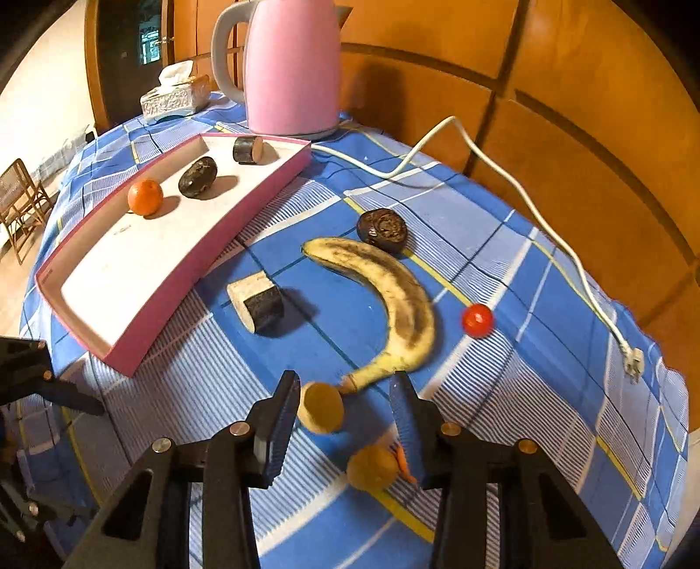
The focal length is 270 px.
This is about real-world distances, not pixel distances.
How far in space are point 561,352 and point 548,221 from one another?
218 millimetres

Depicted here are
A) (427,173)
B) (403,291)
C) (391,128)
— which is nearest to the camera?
(403,291)

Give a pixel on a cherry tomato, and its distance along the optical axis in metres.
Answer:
(477, 320), 0.178 metres

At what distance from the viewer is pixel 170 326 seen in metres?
0.16

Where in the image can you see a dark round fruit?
(383, 230)

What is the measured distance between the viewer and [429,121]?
1.112ft

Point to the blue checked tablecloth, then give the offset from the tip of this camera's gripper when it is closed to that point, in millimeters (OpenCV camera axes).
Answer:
(546, 350), offset (179, 3, 59)

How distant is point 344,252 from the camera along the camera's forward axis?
0.19 meters

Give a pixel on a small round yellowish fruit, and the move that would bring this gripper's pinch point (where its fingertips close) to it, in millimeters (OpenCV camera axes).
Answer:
(321, 407), offset (-13, 16, 2)

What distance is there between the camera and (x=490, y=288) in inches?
8.55

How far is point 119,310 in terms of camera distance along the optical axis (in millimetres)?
154

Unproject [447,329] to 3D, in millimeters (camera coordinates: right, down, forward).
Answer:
(77, 18, 191)

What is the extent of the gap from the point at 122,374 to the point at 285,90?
35.9 cm

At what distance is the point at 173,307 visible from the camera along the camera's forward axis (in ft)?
0.52

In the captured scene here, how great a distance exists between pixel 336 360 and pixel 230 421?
76 mm

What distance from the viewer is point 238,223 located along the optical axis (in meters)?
0.20

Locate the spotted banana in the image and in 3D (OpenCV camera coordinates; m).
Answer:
(393, 301), at (0.032, -0.003, 0.173)

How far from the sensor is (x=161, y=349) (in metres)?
0.15

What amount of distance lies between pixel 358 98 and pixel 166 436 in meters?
0.55

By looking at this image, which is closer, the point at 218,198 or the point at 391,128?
the point at 218,198

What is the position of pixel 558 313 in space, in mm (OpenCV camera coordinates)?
(219, 8, 213)

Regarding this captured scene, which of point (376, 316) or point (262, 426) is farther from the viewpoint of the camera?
point (376, 316)
